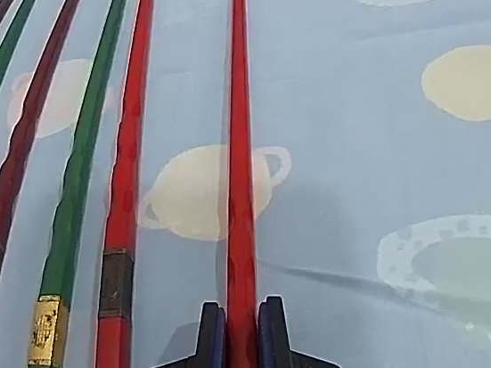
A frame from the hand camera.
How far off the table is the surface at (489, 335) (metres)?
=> 0.000m
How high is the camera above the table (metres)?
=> 0.122m
